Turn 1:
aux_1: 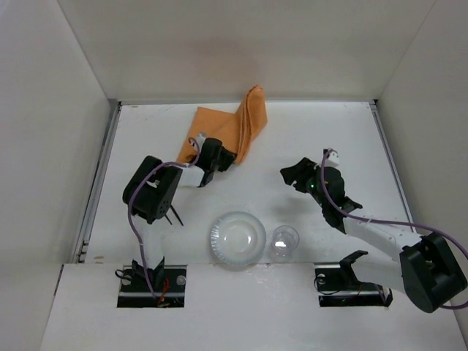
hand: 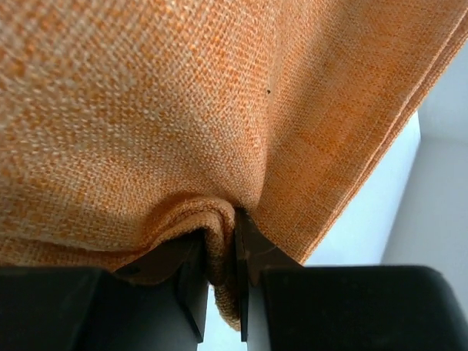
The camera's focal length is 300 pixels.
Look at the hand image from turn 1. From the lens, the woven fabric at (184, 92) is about 0.096 m away.
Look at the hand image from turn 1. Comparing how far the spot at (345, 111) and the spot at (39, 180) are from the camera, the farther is the spot at (345, 111).
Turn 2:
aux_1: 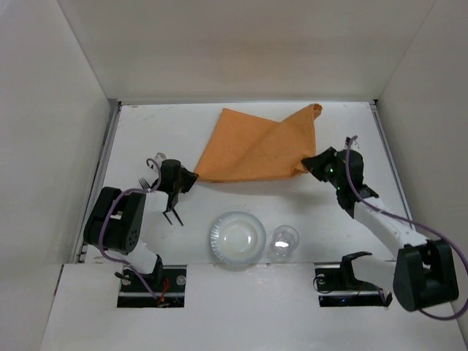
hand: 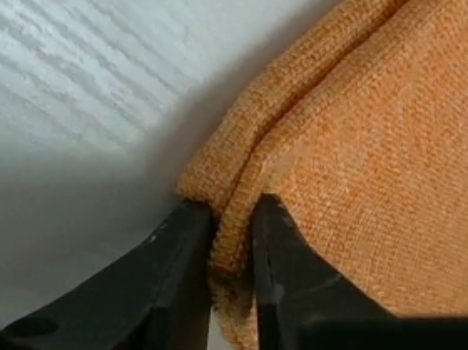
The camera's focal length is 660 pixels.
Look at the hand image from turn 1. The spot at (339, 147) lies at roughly 0.146 m from the camera.
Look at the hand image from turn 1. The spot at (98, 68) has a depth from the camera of 0.084 m.
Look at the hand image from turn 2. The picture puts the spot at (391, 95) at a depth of 0.163 m.
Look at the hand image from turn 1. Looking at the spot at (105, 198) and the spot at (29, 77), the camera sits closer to the spot at (29, 77).
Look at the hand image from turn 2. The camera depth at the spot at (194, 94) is 0.143 m.
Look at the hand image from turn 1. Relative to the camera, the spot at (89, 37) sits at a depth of 0.081 m.
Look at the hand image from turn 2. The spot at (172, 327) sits 0.085 m from the camera.
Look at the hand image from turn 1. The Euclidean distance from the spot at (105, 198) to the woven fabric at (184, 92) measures 0.042 m.
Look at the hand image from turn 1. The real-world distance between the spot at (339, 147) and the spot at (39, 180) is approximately 0.123 m.
